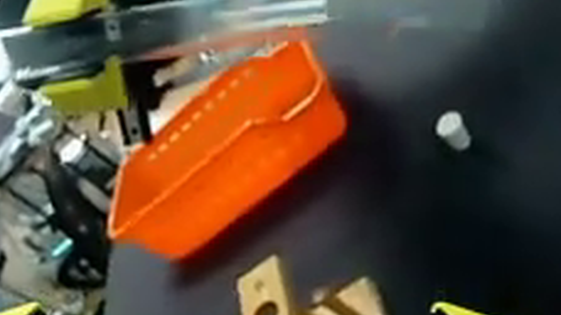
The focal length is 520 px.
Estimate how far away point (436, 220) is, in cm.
37.3
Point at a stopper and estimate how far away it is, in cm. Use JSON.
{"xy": [453, 134], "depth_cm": 38.8}
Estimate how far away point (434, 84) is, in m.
0.475
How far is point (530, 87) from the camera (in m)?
0.380
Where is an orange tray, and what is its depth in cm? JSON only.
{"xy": [222, 151], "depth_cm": 50.7}
